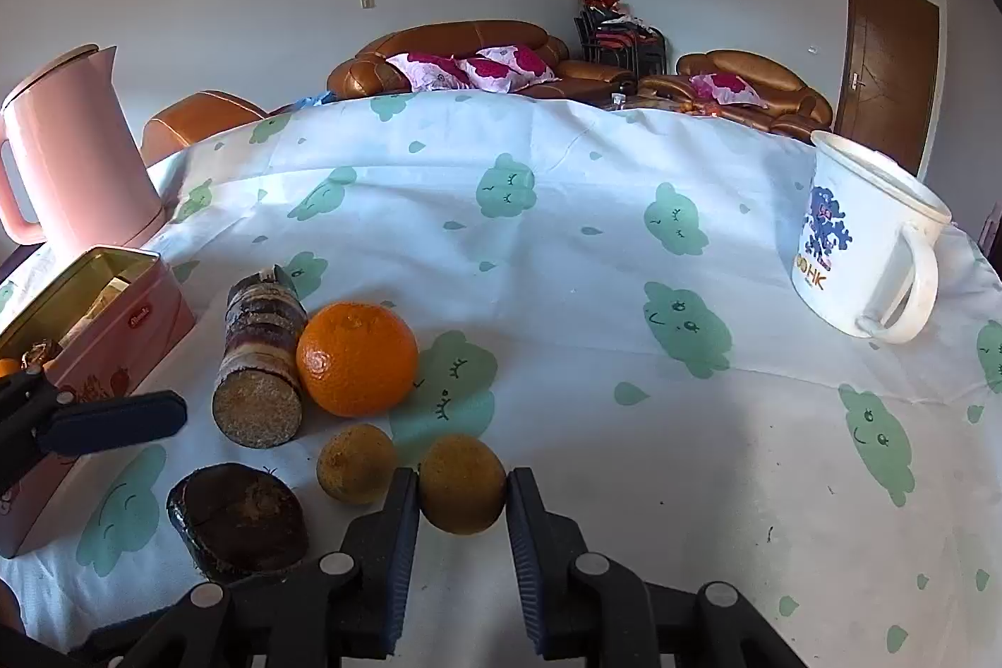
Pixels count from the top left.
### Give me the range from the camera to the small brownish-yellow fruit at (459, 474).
111 millimetres.

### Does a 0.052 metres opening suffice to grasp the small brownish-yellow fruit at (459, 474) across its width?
Yep.

